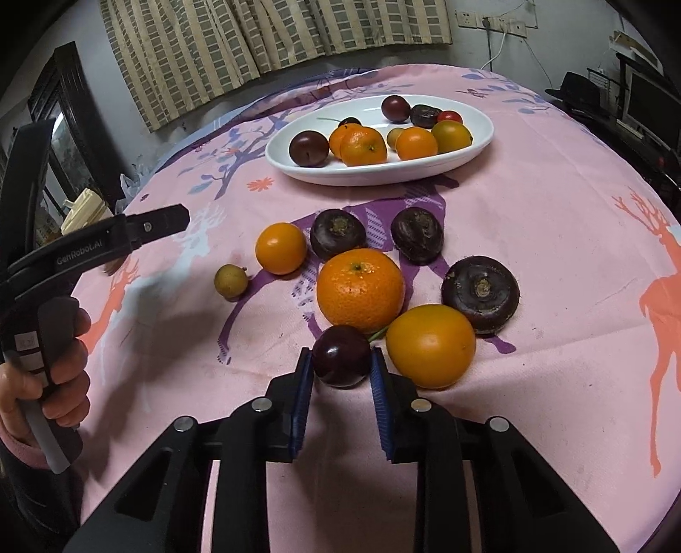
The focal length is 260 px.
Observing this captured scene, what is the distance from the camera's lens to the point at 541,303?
0.119 m

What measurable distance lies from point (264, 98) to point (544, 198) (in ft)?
1.907

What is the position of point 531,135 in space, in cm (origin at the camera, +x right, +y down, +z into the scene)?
(23.9, -19.6, 22.3)

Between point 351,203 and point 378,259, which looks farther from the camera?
point 351,203

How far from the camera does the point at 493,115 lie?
0.890 ft

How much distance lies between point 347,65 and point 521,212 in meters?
1.081

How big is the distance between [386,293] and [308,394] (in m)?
0.056

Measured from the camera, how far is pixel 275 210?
9.01 inches

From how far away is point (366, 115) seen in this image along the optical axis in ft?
1.045

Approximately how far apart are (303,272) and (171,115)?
4.146 ft

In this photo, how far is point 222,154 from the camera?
40.0cm

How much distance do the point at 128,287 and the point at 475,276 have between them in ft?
1.114

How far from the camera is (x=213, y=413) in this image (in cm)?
12.8

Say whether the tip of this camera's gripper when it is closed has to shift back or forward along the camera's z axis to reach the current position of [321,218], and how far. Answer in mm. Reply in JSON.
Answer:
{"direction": "forward", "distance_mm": 38}

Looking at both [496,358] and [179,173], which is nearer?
[496,358]

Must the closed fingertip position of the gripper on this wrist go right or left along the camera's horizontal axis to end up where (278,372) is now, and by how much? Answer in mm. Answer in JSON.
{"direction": "left", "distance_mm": 36}

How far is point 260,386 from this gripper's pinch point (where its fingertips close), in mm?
49

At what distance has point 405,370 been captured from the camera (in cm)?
10.3

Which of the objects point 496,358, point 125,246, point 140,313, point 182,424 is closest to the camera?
point 182,424

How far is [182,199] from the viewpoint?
12.88 inches

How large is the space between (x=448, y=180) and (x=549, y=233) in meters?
0.099

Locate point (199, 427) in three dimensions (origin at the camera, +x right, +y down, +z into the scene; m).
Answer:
(-0.045, 0.044, 0.066)

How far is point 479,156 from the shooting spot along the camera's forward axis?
8.32 inches

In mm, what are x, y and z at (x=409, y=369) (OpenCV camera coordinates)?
(27, 32, 101)

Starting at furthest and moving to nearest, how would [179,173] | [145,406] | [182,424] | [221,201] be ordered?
[179,173], [221,201], [145,406], [182,424]

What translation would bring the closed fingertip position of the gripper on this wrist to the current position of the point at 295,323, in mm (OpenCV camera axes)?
(-29, -16, 26)

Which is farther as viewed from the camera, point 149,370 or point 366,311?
point 149,370
